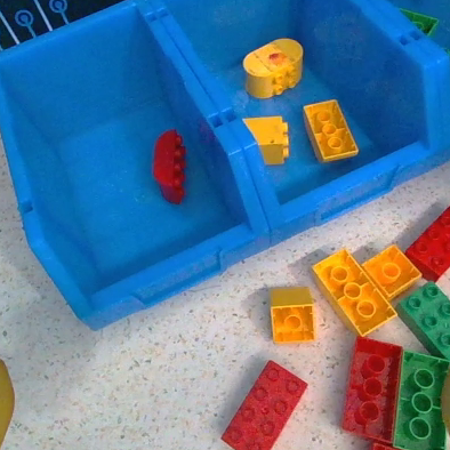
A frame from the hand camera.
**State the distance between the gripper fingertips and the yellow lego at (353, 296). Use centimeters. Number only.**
26.9

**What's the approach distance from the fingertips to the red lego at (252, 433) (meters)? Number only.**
0.134

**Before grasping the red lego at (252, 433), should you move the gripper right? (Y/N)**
Y

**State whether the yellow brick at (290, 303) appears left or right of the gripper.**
right

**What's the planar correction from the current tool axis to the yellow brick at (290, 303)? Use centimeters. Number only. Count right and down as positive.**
4.8, 12.9

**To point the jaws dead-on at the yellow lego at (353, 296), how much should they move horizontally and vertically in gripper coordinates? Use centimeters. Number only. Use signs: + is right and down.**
9.9, 13.3

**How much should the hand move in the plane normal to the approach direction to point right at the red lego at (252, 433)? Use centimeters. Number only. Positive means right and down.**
2.0, 19.0

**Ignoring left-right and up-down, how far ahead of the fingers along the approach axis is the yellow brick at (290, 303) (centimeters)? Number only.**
19.8

